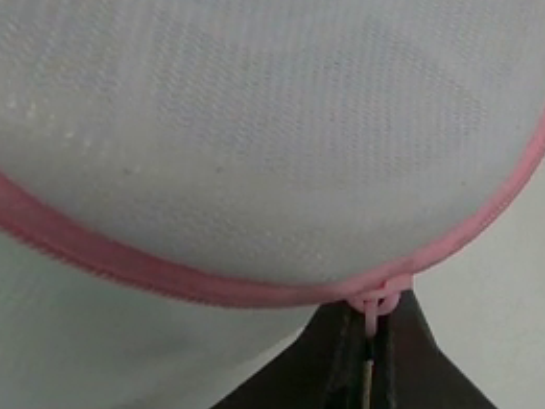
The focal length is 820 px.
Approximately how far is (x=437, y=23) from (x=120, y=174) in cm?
5.8

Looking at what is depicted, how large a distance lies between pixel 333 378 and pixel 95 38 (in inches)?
2.22

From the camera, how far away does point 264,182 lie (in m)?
0.120

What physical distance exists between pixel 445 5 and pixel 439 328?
0.194 meters

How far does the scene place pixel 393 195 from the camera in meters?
0.125

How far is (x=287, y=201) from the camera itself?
0.120 meters

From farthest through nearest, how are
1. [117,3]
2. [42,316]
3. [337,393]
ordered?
[42,316] → [117,3] → [337,393]

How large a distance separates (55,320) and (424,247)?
134mm

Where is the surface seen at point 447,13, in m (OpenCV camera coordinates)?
(0.029, -0.032, 0.134)

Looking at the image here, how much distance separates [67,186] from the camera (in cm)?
11.0

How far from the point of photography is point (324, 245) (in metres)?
0.121

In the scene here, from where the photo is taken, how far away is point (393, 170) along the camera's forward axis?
0.126 metres

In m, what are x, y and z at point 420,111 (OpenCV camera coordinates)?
(0.024, -0.015, 0.130)

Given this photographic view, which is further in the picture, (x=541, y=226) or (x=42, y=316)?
(x=541, y=226)

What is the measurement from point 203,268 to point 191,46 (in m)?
0.032

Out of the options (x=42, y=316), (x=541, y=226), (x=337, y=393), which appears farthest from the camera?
(x=541, y=226)

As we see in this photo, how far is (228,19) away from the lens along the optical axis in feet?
0.401

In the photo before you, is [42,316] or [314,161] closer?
[314,161]

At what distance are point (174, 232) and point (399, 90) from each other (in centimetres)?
4.3

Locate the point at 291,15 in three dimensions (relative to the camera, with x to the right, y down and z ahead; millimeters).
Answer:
(3, -29, 125)

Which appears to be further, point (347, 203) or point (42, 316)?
point (42, 316)

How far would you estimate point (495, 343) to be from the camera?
321 mm

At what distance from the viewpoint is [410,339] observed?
0.109 meters
